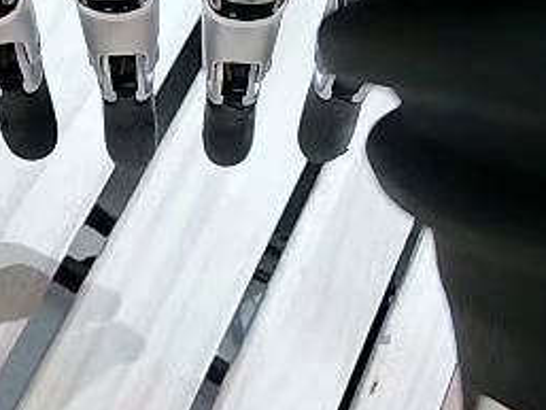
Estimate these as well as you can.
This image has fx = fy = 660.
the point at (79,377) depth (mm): 213
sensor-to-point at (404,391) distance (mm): 308
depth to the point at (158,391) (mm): 233
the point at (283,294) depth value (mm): 274
